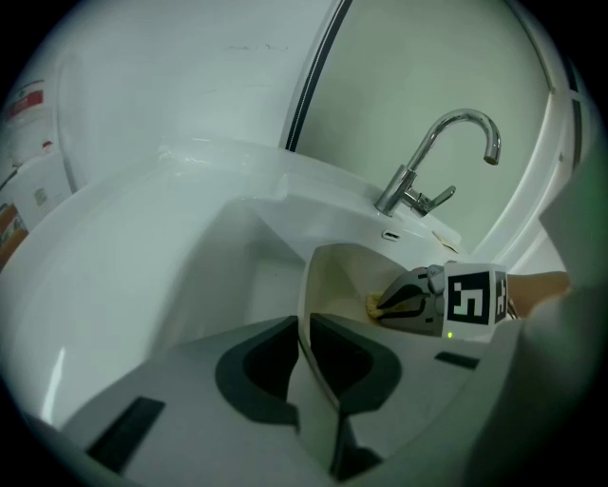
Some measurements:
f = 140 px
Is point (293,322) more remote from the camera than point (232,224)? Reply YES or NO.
NO
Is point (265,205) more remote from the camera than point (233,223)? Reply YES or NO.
YES
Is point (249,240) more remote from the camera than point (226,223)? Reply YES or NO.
YES
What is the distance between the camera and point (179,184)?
approx. 16.0 cm
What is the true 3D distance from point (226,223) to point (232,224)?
approx. 1.2 cm
